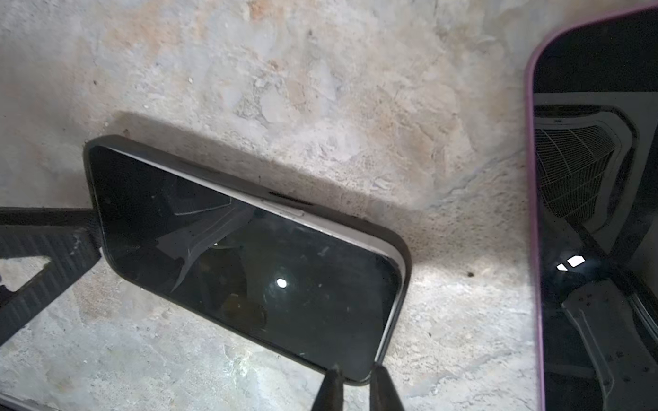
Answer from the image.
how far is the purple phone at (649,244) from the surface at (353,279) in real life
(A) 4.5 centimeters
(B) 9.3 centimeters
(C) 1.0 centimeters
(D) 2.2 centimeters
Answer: B
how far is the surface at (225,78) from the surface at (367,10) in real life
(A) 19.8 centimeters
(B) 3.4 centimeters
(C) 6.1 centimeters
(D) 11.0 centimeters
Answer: C
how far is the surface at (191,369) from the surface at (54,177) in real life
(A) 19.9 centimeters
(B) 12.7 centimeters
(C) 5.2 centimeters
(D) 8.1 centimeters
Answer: B
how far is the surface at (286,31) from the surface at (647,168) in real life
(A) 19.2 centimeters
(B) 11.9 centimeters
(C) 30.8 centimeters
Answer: B
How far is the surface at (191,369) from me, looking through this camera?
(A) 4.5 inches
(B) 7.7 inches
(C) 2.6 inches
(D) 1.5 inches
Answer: B
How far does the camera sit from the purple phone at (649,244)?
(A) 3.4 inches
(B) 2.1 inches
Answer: A
